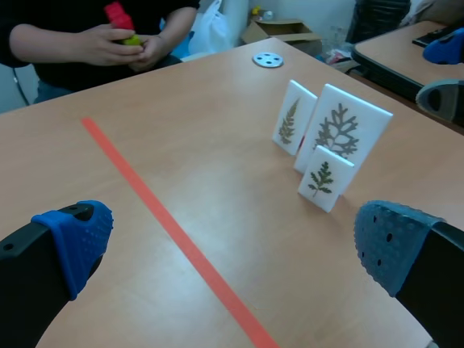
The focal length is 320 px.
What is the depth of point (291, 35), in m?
1.99
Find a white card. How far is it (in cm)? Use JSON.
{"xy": [299, 101], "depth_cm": 49.6}
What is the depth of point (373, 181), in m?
0.52
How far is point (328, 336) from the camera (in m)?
0.35
